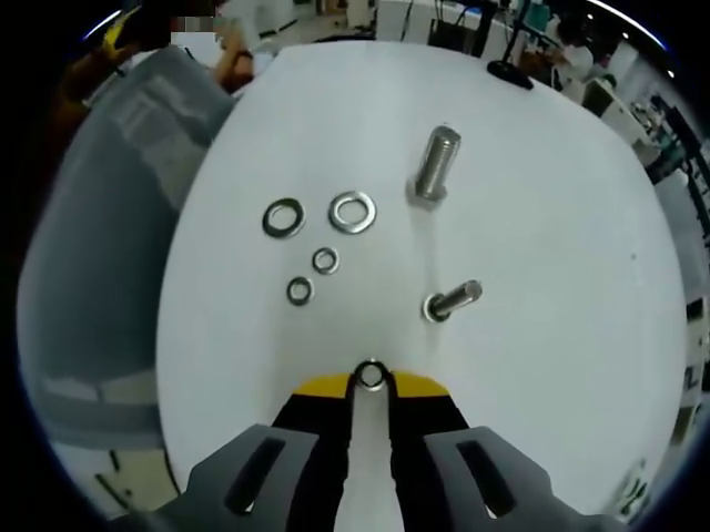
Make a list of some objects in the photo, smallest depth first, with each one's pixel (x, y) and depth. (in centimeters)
- metal bolt: [444, 143], 11.8 cm
- metal bolt: [437, 307], 14.0 cm
- metal washer: [270, 229], 16.9 cm
- metal washer: [337, 223], 17.1 cm

